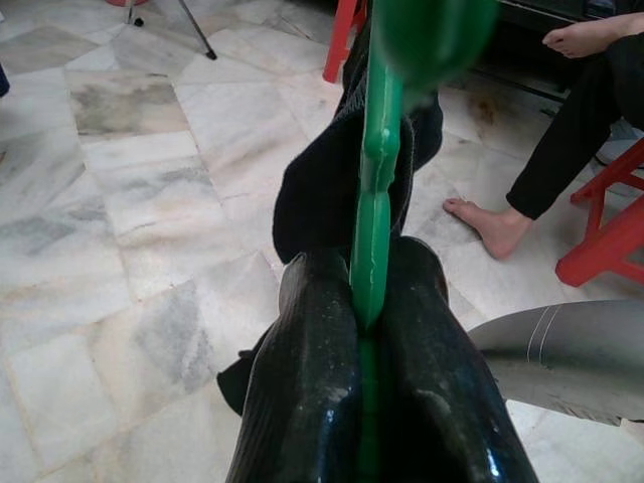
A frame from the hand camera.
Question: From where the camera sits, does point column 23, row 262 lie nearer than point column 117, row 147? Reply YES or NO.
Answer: YES

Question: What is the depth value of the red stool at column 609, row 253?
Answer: ~95.4 cm

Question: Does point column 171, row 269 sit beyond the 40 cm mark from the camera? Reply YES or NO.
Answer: YES

